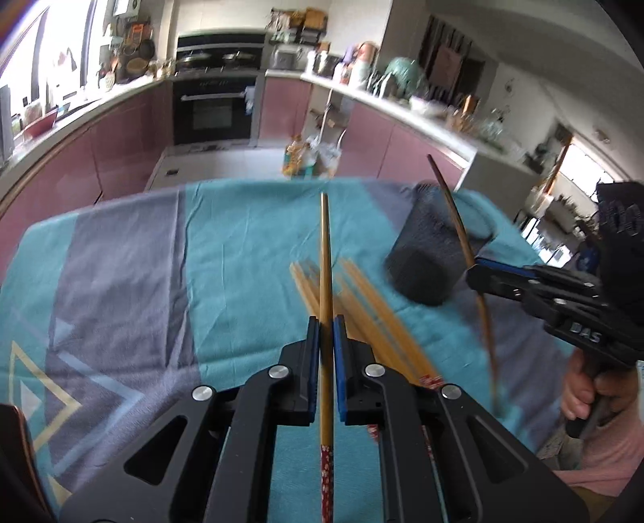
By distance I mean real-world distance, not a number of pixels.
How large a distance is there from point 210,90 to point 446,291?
7.372 ft

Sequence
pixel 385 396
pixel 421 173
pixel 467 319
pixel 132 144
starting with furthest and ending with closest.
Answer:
pixel 132 144
pixel 421 173
pixel 467 319
pixel 385 396

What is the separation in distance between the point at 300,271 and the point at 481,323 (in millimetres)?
196

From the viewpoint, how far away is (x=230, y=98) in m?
1.677

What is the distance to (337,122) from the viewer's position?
146.3 centimetres

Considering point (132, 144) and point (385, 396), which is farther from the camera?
point (132, 144)

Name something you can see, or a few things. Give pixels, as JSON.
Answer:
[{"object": "light wooden chopstick", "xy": [325, 250]}]

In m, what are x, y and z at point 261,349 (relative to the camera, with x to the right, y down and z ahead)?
(-0.044, 0.064, 0.164)

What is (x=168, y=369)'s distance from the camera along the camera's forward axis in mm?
133

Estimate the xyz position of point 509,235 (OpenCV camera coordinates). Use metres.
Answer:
(0.358, -0.047, 0.378)

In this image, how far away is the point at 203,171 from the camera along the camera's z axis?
5.564 feet

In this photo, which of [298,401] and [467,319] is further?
[467,319]

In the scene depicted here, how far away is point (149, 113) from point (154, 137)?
27.1cm

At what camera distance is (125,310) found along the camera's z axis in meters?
0.150

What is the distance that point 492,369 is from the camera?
17.9cm

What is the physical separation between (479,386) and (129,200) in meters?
0.418

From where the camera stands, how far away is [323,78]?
139.1cm

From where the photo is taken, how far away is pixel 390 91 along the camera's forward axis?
3.485 ft
